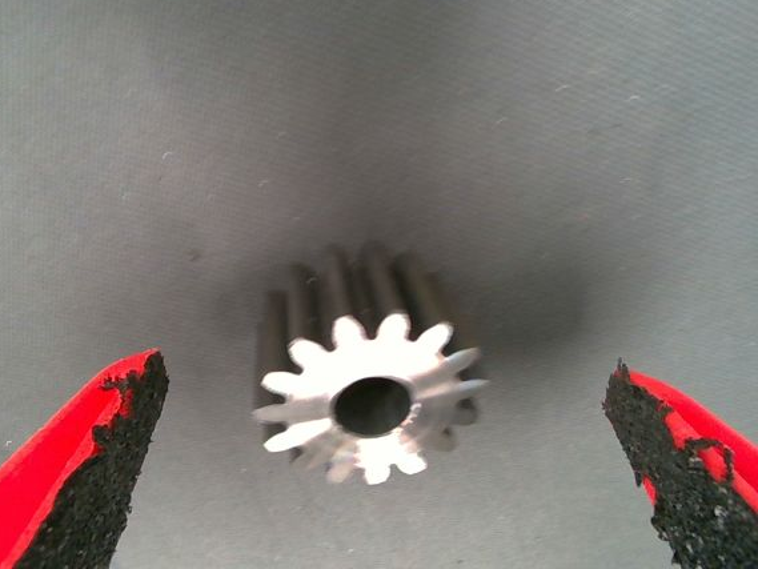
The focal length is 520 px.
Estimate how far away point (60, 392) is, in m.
0.12
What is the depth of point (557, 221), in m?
0.11
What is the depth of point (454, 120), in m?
0.10
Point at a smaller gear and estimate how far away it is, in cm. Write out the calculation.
Location: (377, 395)
Edge pixels: (260, 356), (478, 372)
Size in the image = √((478 − 260)² + (372 − 356)²) = 219 px
Physical size ≈ 4.0 cm
Depth = focal length × physical size ÷ size in the image = 520 × 4.0 ÷ 219 = 9.5 cm
